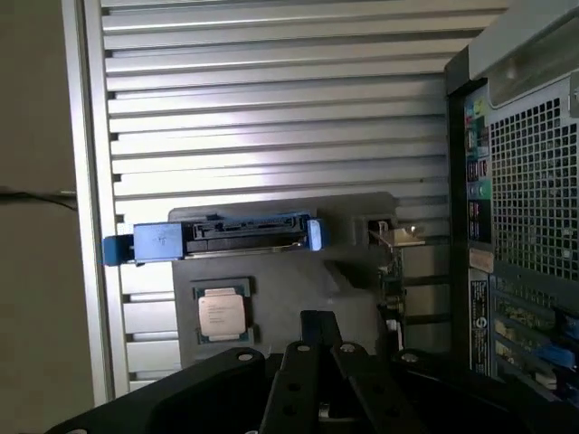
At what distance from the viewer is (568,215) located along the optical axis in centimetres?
21.0

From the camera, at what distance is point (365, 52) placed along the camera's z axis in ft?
1.111

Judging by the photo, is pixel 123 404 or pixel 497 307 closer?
pixel 123 404

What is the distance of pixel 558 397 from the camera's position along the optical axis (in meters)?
0.222

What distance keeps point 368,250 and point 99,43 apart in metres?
0.323

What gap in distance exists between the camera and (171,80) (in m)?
0.339

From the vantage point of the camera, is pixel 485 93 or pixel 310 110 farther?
pixel 310 110

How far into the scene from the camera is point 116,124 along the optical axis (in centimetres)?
34.1

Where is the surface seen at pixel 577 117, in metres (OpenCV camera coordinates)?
(0.162, -0.058, 0.197)

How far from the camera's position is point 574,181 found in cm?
20.5

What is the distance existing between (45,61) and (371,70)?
3.938ft

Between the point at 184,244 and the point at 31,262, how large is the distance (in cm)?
125.0

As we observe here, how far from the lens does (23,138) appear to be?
111.6 centimetres

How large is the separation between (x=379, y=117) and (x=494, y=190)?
0.404ft

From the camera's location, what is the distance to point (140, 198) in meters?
0.344

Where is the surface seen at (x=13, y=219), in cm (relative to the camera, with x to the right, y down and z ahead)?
(-89.8, -0.6, 114.6)

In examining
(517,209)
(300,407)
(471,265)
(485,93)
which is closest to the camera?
(300,407)

